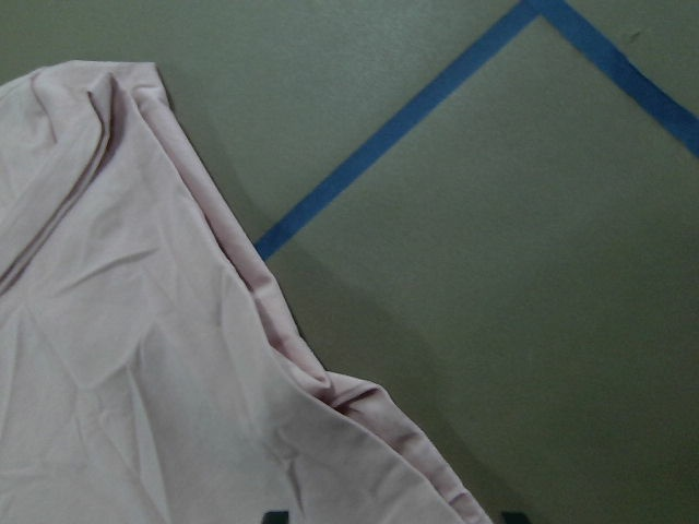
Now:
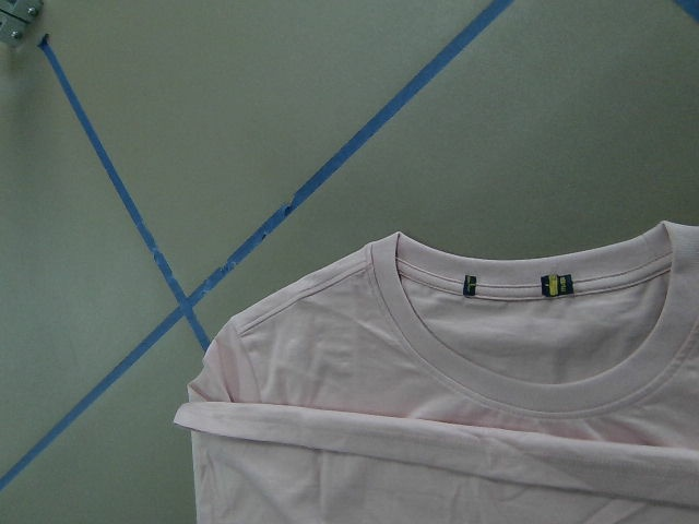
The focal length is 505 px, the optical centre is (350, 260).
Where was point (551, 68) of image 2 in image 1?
[489, 216]
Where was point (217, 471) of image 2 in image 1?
out of view
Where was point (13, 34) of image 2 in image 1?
out of view
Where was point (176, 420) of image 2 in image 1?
out of view
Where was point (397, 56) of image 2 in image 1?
[261, 177]
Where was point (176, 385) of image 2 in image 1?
out of view
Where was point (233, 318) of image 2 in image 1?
out of view
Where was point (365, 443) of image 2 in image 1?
out of view
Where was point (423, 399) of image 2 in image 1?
out of view
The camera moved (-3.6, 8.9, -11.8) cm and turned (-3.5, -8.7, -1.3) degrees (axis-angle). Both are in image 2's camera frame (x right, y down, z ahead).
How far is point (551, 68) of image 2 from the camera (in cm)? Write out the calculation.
Same point in image 1: (489, 216)
Lens distortion: small
Without the rotation = (489, 216) rotated by (3.5, 8.7, 1.3) degrees = (579, 186)
Disparity in y = 186 - 68 = 118 px
Pixels from centre = 186 - 260 = -74 px
Depth = (focal length · move down - pixels from centre · move ahead) / disparity = (505 · 8.9 - (-74) · (-11.8)) / 118 = (4494.5 - 873.2) / 118 = 3621.3 / 118 = 30.7 cm
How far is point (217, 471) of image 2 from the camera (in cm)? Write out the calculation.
Same point in image 1: out of view, so can't triangulate
Depth by eye ≈ 39.9 cm
